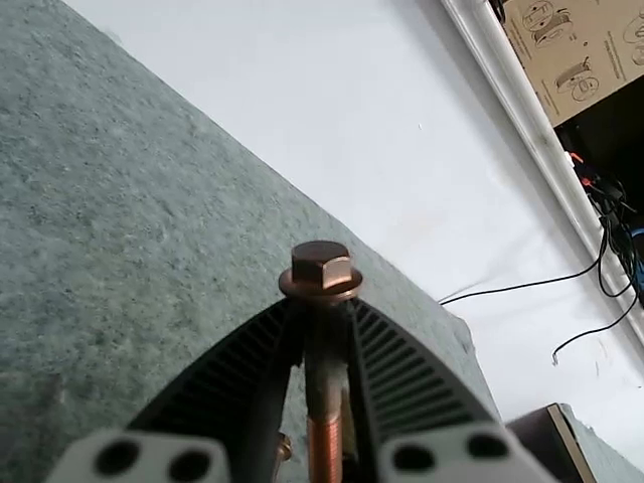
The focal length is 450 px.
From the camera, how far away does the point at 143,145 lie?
34.8cm

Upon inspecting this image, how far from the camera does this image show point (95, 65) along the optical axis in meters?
0.360

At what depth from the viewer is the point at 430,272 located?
712 mm

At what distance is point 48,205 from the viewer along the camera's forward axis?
0.798 ft

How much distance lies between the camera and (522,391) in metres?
1.070

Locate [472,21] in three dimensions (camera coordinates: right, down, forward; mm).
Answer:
(145, -211, 435)

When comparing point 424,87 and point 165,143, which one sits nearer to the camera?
point 165,143

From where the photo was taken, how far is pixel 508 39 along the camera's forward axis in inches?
19.33

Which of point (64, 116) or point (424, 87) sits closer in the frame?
point (64, 116)

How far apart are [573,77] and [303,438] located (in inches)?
18.88

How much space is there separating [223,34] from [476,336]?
2.277 ft

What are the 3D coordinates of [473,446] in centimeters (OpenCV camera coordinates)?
(2.7, 3.6, 8.0)

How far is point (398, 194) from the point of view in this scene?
584mm

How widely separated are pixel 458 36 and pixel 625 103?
1.192 feet

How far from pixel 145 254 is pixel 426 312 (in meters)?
0.518

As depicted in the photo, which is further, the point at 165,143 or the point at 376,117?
the point at 376,117

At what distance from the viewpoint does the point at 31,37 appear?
315mm

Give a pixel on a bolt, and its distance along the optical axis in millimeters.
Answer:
[319,274], 114 millimeters
